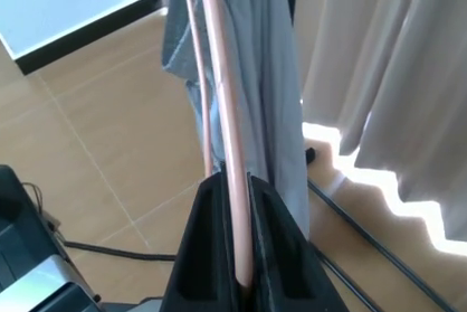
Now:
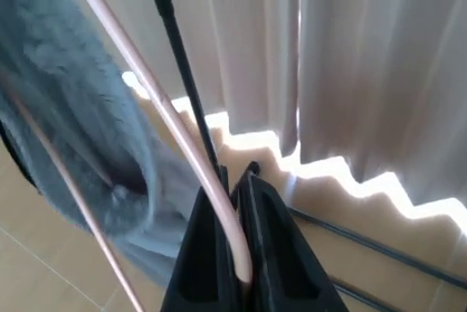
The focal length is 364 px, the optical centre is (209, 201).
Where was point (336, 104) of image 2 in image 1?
[409, 116]
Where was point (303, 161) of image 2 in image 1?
[357, 165]
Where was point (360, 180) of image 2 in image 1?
[404, 199]
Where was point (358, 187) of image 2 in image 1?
[399, 205]
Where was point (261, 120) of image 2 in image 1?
[332, 115]
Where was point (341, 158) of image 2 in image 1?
[393, 173]
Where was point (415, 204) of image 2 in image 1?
[447, 238]
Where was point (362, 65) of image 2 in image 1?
[447, 83]
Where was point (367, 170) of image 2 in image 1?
[413, 192]
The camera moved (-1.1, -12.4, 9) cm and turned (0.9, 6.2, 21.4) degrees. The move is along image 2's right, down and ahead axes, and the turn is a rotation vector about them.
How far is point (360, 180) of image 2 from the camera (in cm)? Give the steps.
Same point in image 1: (404, 199)
Lens distortion: small
With the camera's turn undone = (404, 199) rotated by (-0.9, -6.2, -21.4) degrees = (344, 144)
Disparity in y = 144 - 180 = -36 px
Pixels from centre = 144 - 201 = -57 px
Depth = (focal length * move down - pixels from centre * move ahead) / disparity = (364 * (-12.4) - (-57) * 9) / (-36) = (-4513.6 - (-513)) / (-36) = -4000.6 / (-36) = 111.1 cm
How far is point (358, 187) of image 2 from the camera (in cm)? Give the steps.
Same point in image 1: (399, 205)
Lens distortion: small
With the camera's turn undone = (399, 205) rotated by (-0.9, -6.2, -21.4) degrees = (342, 151)
Disparity in y = 151 - 187 = -36 px
Pixels from centre = 151 - 201 = -50 px
Depth = (focal length * move down - pixels from centre * move ahead) / disparity = (364 * (-12.4) - (-50) * 9) / (-36) = (-4513.6 - (-450)) / (-36) = -4063.6 / (-36) = 112.9 cm
